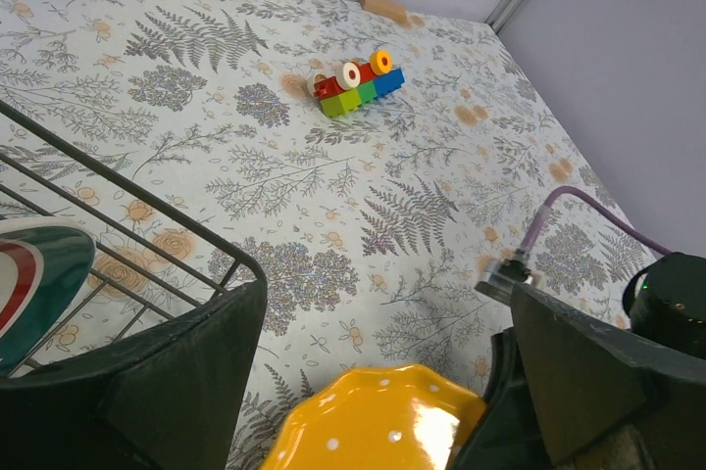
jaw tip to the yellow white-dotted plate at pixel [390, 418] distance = 20 cm
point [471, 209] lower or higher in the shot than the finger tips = higher
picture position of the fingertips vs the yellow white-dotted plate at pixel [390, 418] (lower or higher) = higher
